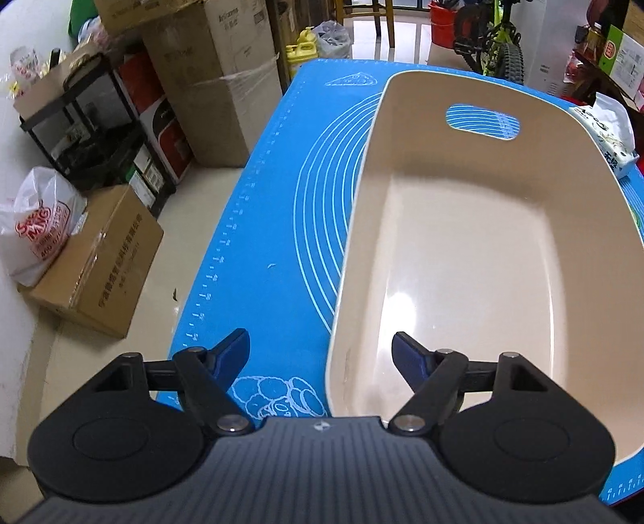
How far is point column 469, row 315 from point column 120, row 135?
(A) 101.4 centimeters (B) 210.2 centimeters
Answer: A
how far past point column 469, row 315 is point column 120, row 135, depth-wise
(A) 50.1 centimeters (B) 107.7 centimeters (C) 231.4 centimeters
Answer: A
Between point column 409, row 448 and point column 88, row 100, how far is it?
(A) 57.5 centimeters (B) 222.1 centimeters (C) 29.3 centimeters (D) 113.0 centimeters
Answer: D
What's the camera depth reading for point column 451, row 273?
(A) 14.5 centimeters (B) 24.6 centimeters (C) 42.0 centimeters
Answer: B
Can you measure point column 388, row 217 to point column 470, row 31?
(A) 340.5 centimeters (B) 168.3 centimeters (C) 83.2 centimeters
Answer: B
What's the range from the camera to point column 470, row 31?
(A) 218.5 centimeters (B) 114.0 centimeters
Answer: B
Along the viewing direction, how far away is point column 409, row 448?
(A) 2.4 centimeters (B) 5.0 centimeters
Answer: B
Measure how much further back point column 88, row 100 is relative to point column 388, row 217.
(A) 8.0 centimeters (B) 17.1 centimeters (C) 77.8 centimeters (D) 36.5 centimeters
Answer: D
